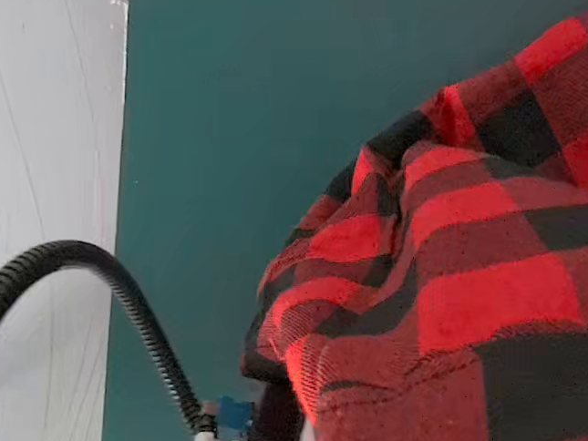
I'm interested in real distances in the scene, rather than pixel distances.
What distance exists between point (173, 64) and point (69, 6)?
0.524ft

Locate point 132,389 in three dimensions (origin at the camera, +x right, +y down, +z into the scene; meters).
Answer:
(-0.179, 0.180, 0.686)

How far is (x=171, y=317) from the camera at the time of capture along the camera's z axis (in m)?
0.651

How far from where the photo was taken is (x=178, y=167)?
68.9cm

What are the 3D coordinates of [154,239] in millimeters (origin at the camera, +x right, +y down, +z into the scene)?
(-152, 24, 701)

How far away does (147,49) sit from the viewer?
0.780 meters

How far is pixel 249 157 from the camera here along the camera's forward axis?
60.1 centimetres

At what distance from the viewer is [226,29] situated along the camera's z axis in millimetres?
662

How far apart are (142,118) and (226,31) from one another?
0.539ft

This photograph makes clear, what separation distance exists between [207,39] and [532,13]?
372 millimetres

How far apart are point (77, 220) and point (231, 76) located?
0.271 m

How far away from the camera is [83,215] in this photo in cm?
77.7

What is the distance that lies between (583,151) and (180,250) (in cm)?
42.8

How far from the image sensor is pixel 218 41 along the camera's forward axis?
672 mm

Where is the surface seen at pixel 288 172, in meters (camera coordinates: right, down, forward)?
(-0.002, -0.036, 0.557)

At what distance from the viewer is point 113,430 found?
0.702m

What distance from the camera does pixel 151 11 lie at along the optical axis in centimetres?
78.4
